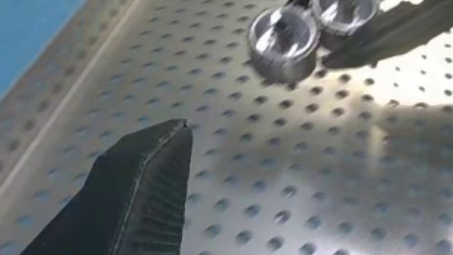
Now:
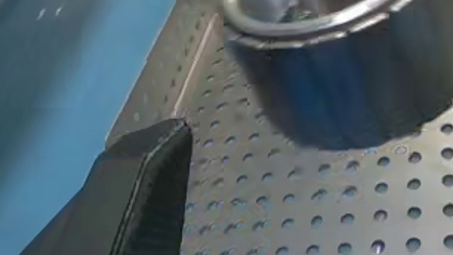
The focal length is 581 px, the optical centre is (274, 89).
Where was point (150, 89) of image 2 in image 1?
[100, 0]
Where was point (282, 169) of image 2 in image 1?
[216, 110]
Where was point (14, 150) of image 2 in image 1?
out of view
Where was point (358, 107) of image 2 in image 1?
moved
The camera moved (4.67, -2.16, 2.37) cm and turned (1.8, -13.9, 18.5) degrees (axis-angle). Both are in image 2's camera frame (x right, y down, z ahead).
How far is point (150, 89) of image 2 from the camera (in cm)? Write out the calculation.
Same point in image 1: (100, 0)
Lens distortion: small
Corrected for the turn = (100, 0) rotated by (-1.8, 13.9, -18.5) degrees = (229, 57)
Parallax in x = 229 − 150 = 79 px
Pixels from centre = 229 − 274 = -45 px
Depth = (focal length × move right − pixels from centre × move ahead) / parallax = (581 × 4.67 − (-45) × 2.37) / 79 = (2713.27 − (-106.65)) / 79 = 2819.92 / 79 = 35.7 cm
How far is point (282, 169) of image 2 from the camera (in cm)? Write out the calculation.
Same point in image 1: (216, 110)
Lens distortion: small
Corrected for the turn = (216, 110) rotated by (-1.8, 13.9, -18.5) degrees = (368, 123)
Parallax in x = 368 − 282 = 86 px
Pixels from centre = 368 − 274 = 94 px
Depth = (focal length × move right − pixels from centre × move ahead) / parallax = (581 × 4.67 − 94 × 2.37) / 86 = (2713.27 − 222.78) / 86 = 2490.49 / 86 = 29.0 cm
